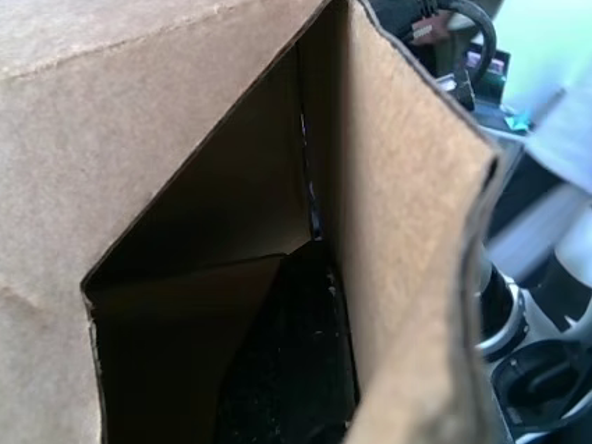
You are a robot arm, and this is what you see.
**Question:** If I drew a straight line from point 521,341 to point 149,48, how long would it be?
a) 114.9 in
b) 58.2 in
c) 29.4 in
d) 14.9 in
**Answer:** d

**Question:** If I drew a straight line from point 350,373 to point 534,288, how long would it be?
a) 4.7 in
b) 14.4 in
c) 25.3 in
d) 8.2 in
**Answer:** b

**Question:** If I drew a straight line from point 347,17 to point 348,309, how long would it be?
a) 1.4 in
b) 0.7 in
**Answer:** a

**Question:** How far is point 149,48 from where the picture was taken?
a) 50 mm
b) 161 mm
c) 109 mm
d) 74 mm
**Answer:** a

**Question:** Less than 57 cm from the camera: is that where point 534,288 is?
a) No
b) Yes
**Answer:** b

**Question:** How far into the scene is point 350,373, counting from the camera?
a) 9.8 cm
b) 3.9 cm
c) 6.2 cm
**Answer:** c

